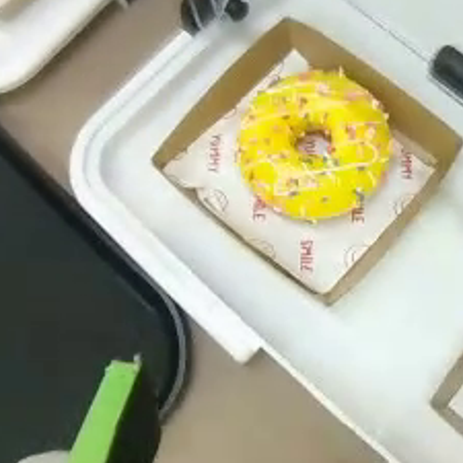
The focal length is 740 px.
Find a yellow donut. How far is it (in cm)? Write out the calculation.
Pixel: (307, 186)
Edge pixels: (259, 198), (366, 91)
Apparent span = √((366 − 259)² + (198 − 91)²) = 151 px
Physical span ≈ 8.9 cm
Distance from the camera = focal length × physical span ÷ apparent span = 740 × 8.9 ÷ 151 = 43.6 cm
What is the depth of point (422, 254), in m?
0.439
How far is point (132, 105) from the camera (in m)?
0.462
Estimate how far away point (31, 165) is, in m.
0.466
